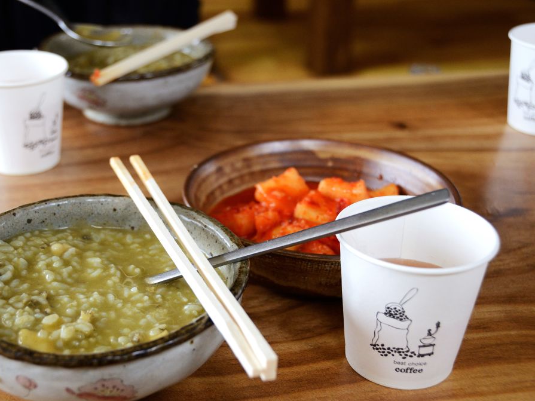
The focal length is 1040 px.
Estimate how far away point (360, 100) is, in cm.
84.3
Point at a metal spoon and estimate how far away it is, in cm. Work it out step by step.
Position in the image: (323, 232)
Opposite edges: (144, 279), (448, 194)
Apparent span = √((448 − 144)² + (279 − 194)²) = 316 px
Physical span ≈ 14.1 cm
Depth = focal length × physical span ÷ apparent span = 1040 × 14.1 ÷ 316 = 46.4 cm
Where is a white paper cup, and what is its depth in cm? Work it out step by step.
Position in the image: (407, 296)
Opposite edges: (381, 384), (438, 206)
Apparent span = √((438 − 381)² + (384 − 206)²) = 187 px
Physical span ≈ 8.6 cm
Depth = focal length × physical span ÷ apparent span = 1040 × 8.6 ÷ 187 = 47.8 cm
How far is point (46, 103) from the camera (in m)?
0.694
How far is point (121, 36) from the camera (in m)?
0.871
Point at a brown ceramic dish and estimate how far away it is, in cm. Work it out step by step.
Position in the image: (314, 169)
Opposite edges: (189, 205), (448, 179)
Apparent span = √((448 − 189)² + (205 − 179)²) = 260 px
Physical span ≈ 16.5 cm
Depth = focal length × physical span ÷ apparent span = 1040 × 16.5 ÷ 260 = 66.0 cm
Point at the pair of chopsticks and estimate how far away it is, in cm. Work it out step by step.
Position in the image: (201, 278)
Opposite edges: (117, 157), (272, 378)
Apparent span = √((272 − 117)² + (378 − 157)²) = 270 px
Physical span ≈ 11.9 cm
Depth = focal length × physical span ÷ apparent span = 1040 × 11.9 ÷ 270 = 45.8 cm
